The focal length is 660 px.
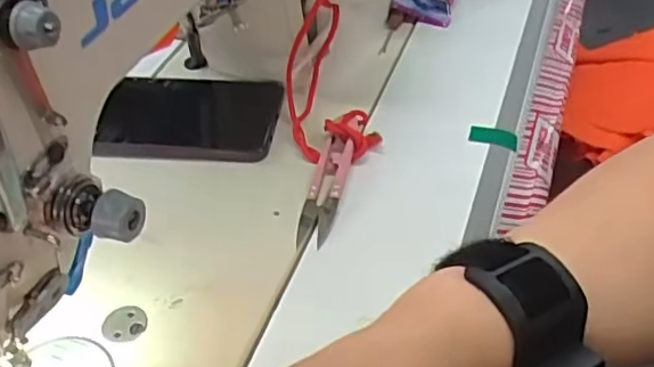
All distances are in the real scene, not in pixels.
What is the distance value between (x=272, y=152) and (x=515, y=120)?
16.8 centimetres

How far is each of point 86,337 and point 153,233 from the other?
0.07 m

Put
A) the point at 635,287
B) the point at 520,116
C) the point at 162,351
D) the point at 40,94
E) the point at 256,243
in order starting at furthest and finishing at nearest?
the point at 520,116 > the point at 256,243 > the point at 162,351 > the point at 635,287 > the point at 40,94

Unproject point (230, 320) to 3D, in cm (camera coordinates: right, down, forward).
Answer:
(-5.3, 7.5, 36.2)

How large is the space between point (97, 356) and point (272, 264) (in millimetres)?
108

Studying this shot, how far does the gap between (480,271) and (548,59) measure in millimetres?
337

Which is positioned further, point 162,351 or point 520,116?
point 520,116

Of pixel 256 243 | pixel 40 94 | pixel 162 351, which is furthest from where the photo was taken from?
pixel 256 243

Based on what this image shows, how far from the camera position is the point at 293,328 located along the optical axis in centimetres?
42.1

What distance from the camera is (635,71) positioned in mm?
707

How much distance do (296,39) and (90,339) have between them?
0.23 meters

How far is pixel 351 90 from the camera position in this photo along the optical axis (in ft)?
1.68

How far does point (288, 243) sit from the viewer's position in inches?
15.62

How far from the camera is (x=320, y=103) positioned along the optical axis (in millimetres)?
476

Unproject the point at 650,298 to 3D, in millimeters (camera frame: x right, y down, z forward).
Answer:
(126, 44, 257)

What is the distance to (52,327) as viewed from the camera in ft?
1.20

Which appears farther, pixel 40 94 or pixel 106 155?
pixel 106 155

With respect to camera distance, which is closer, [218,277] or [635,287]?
[635,287]

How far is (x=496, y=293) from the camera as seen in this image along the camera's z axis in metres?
0.22

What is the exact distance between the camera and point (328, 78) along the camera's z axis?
1.594ft

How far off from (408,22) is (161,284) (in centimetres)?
30.3

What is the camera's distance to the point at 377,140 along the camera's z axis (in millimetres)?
438

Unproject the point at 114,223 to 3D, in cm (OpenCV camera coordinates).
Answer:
(-7.9, 1.5, 24.6)
